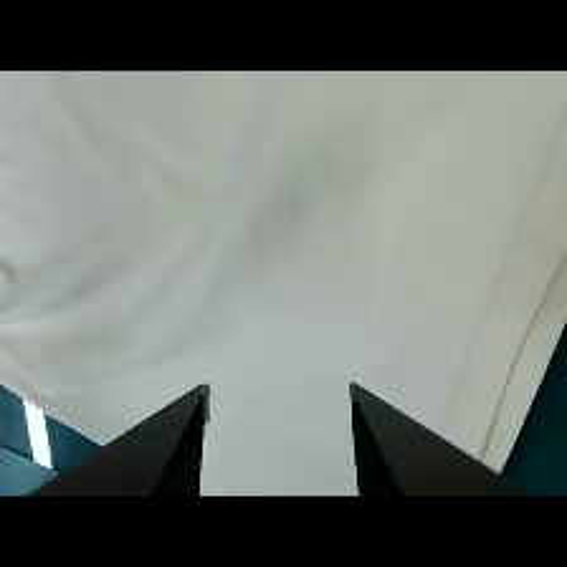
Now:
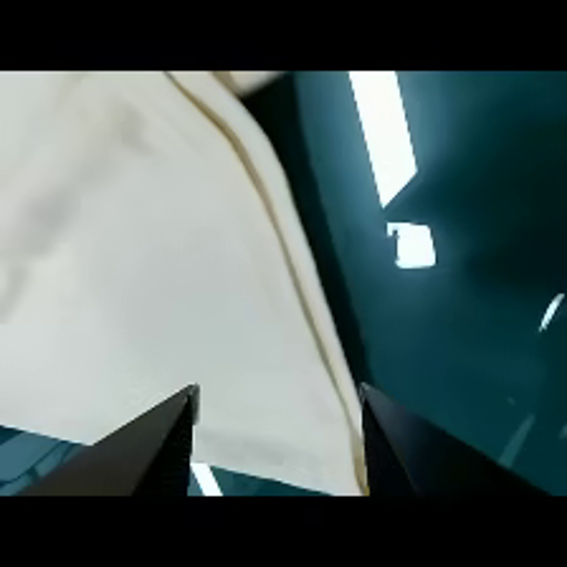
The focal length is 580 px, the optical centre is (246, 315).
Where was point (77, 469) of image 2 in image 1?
on the gripper
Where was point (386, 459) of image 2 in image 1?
on the gripper
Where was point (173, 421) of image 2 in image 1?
on the gripper
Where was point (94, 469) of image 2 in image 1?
on the gripper
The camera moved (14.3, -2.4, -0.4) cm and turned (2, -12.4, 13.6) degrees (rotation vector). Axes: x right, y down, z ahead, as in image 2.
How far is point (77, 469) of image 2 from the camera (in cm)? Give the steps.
In image 1: it moves with the camera, so can't triangulate
Depth by eye: about 11.2 cm
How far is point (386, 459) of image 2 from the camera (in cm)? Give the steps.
In image 1: it moves with the camera, so can't triangulate
Depth by eye: about 14.4 cm
